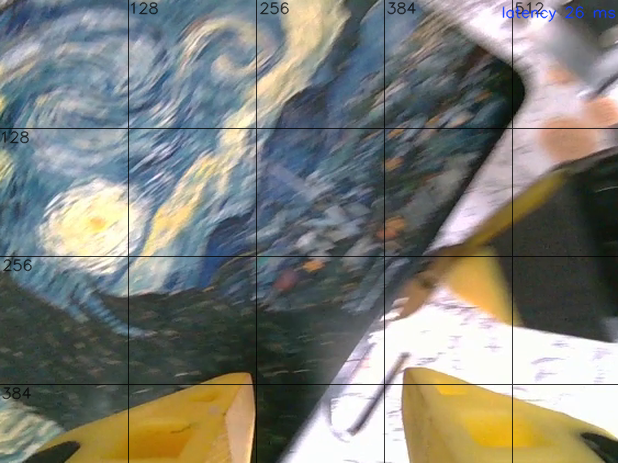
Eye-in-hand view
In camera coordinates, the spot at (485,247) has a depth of 15.8 cm.
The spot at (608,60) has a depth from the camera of 12.9 cm.
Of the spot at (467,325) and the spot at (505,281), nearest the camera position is the spot at (505,281).
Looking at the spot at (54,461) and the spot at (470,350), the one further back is the spot at (470,350).
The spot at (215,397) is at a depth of 8.0 cm.
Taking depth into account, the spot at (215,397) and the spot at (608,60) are 14.7 cm apart.
